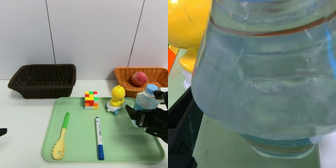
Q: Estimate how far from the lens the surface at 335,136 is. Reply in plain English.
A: About 0.156 m from the camera.
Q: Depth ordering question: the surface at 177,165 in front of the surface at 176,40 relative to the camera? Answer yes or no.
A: yes
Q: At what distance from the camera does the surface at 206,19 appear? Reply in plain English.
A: Roughly 0.122 m.
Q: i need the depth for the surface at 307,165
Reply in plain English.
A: About 0.146 m.
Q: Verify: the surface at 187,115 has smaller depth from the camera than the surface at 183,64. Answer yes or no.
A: yes
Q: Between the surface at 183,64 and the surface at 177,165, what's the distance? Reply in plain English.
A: Around 0.116 m, point to point.
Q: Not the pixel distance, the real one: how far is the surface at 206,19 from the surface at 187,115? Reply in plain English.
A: It comes to 0.072 m.
